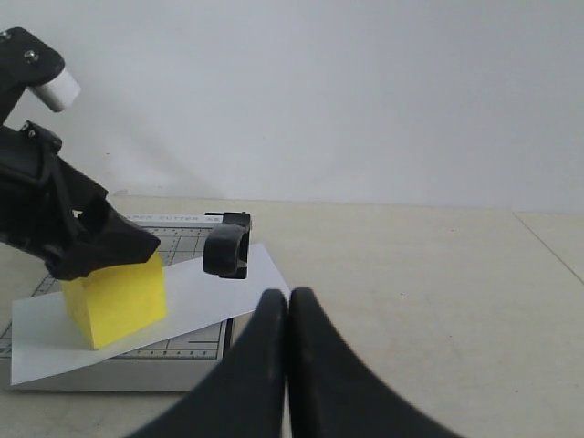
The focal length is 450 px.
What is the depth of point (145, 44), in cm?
56.5
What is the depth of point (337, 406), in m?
0.07
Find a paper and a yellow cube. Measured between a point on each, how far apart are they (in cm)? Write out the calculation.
Paper: pixel (49, 347), depth ≈ 34.7 cm
Yellow cube: pixel (119, 300), depth ≈ 34.3 cm
Difference in the image plane ≈ 6.5 cm
Depth difference = 34.7 - 34.3 = 0.4 cm
Distance = sqrt(difference in the image plane^2 + depth difference^2) = sqrt(6.5^2 + 0.4^2) = 6.5 cm
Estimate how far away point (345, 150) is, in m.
0.63
